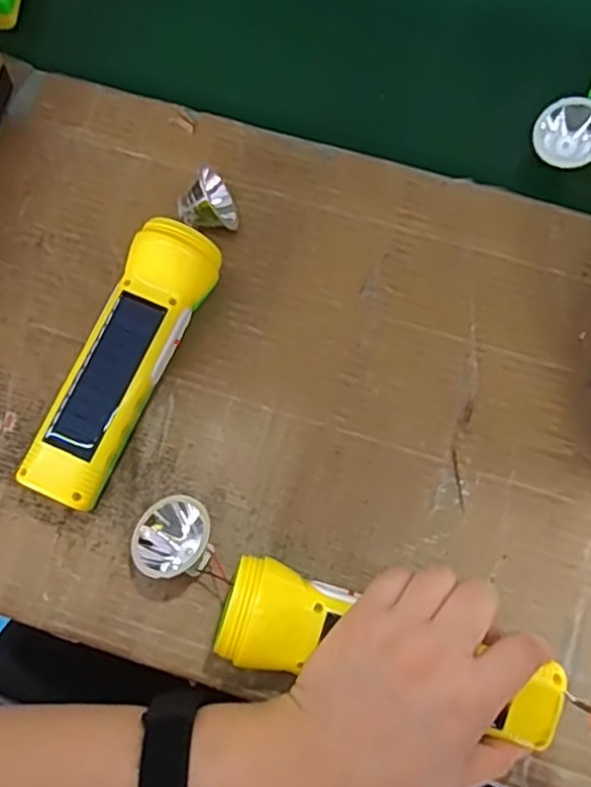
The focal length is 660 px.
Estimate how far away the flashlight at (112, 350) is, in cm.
37.1
